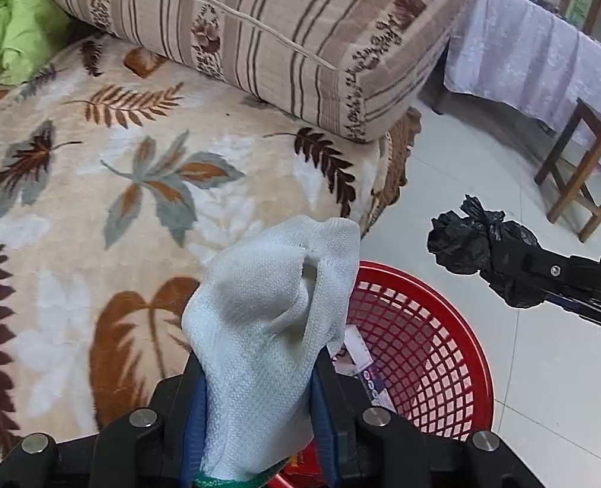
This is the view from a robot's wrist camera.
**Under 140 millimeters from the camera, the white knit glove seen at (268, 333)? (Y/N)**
Y

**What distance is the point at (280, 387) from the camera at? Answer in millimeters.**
98 millimeters

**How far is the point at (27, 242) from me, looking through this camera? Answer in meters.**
0.25 meters

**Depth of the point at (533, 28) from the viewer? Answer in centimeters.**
119 centimeters

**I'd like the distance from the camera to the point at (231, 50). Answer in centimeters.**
44 centimeters

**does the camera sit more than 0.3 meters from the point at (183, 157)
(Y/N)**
Y

